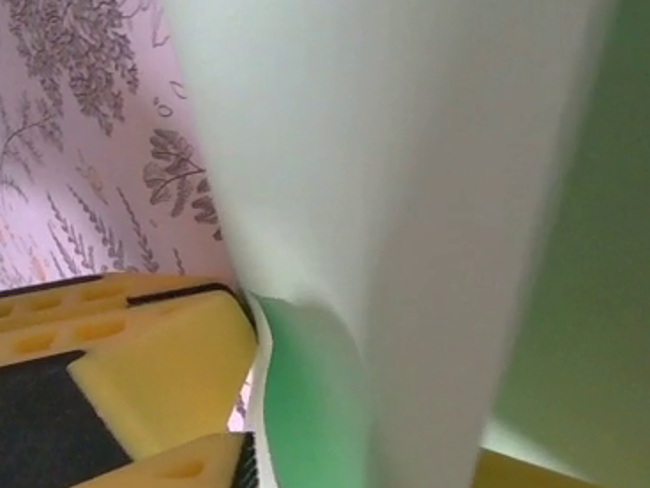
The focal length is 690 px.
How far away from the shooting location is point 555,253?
0.266 feet

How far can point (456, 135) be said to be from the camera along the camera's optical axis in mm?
83

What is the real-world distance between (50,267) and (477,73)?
0.811ft

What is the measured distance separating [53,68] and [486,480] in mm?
162

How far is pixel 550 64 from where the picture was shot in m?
0.070

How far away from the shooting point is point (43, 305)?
153 mm

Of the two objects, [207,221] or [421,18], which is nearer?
[421,18]

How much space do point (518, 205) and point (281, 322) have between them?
0.208 feet

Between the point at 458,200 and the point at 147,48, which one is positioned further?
the point at 147,48

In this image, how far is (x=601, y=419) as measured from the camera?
0.087 metres

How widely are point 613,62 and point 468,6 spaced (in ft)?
0.056

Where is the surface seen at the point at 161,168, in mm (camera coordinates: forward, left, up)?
(158, 38, 17)

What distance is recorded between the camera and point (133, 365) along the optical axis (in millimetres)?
120

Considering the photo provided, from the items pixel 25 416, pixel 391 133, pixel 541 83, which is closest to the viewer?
pixel 541 83

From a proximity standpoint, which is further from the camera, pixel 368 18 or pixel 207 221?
pixel 207 221

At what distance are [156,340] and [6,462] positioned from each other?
0.102 feet

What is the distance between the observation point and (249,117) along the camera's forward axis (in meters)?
0.118

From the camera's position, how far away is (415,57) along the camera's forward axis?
8.3 centimetres

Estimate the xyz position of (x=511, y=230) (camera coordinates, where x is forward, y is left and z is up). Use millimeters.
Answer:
(82, -22, 2)

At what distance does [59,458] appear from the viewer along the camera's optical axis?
11.7 cm

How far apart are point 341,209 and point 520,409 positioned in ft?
0.126

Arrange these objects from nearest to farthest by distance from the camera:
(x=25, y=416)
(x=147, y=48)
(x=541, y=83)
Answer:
(x=541, y=83), (x=25, y=416), (x=147, y=48)

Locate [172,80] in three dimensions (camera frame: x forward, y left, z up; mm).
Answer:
(136, 31, 33)
